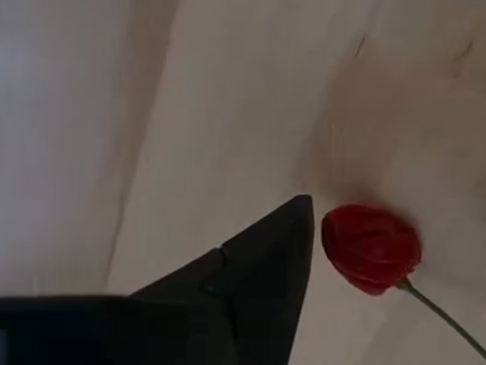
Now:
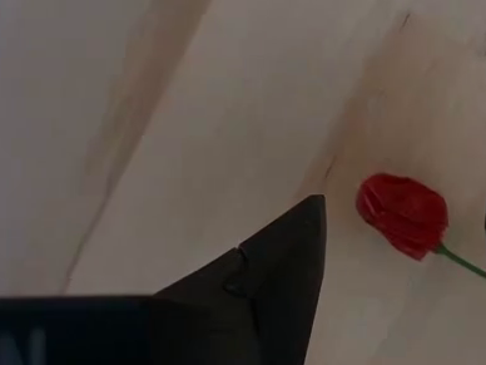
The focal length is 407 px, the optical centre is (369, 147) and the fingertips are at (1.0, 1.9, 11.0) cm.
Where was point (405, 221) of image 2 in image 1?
[366, 262]
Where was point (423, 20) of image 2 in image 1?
[382, 44]
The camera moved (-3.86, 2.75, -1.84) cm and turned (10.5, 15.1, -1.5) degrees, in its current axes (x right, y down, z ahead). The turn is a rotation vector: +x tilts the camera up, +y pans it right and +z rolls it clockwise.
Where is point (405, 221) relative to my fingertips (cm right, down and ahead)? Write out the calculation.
In image 1: (366, 262)
Lens distortion: small
Corrected for the turn = (366, 262) rotated by (-10.5, -15.1, 1.5) degrees = (247, 353)
Shift in x = 247 - 405 = -158 px
Pixels from centre = 247 - 369 = -122 px
Depth = (focal length × move right - pixels from centre × move ahead) / shift = (407 × (-3.86) - (-122) × (-1.84)) / (-158) = (-1571.02 - 224.48) / (-158) = -1795.5 / (-158) = 11.4 cm
Right of the camera = (x - centre x) × depth / focal length = (405 - 369) × 11.4 / 407 = 1.0 cm
Down from the camera = (y - centre y) × depth / focal length = (221 - 147) × 11.4 / 407 = 2.1 cm
From the fingertips = (right, down, depth) - fingertips = (1.0, 2.1, 11.4) - (1.0, 1.9, 11.0) = (0.0, 0.2, 0.4) cm
Would the fingertips close on that exact spot? yes
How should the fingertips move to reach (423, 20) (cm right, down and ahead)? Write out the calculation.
In image 1: (382, 44)
Lens distortion: small
Corrected for the turn = (382, 44) rotated by (-10.5, -15.1, 1.5) degrees = (276, 118)
Shift in x = 276 - 423 = -147 px
Pixels from centre = 276 - 369 = -93 px
Depth = (focal length × move right - pixels from centre × move ahead) / shift = (407 × (-3.86) - (-93) × (-1.84)) / (-147) = (-1571.02 - 171.12) / (-147) = -1742.14 / (-147) = 11.9 cm
Right of the camera = (x - centre x) × depth / focal length = (423 - 369) × 11.9 / 407 = 1.6 cm
Down from the camera = (y - centre y) × depth / focal length = (20 - 147) × 11.9 / 407 = -3.7 cm
From the fingertips = (right, down, depth) - fingertips = (1.6, -3.7, 11.9) - (1.0, 1.9, 11.0) = (0.6, -5.6, 0.9) cm
Would the fingertips close on that exact spot? no
